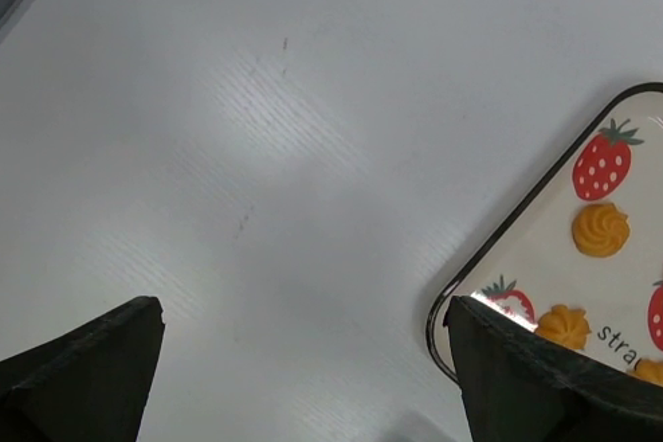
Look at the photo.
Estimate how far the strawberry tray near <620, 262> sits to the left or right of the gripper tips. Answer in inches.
right by 9.2

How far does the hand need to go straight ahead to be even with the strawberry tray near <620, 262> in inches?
6.4

